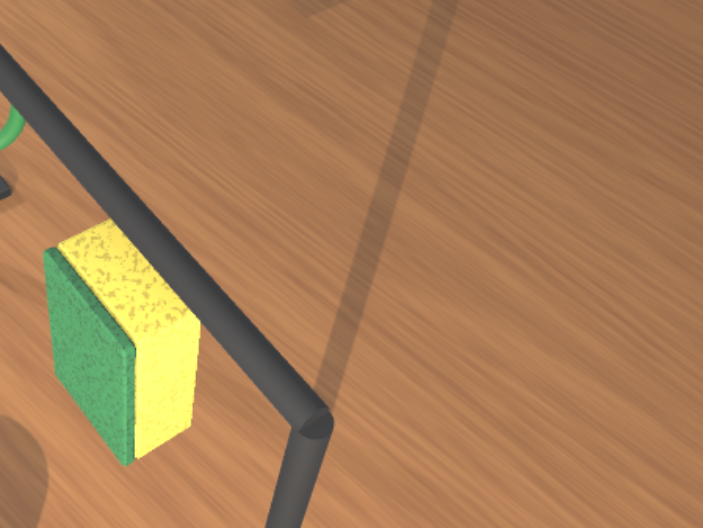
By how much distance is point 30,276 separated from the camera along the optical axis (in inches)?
29.05

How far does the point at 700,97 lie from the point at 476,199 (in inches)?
12.03

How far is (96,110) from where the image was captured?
86.2 centimetres

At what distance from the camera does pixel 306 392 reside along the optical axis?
0.351 metres

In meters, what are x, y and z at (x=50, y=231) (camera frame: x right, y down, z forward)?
(-0.242, -0.026, 0.769)

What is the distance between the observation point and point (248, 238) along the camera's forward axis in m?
0.801

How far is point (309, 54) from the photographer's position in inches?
37.89

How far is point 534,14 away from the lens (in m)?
1.067

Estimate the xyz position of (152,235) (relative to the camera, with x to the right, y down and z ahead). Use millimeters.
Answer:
(-79, -11, 383)

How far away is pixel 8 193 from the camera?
77.7 cm

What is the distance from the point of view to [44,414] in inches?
26.34
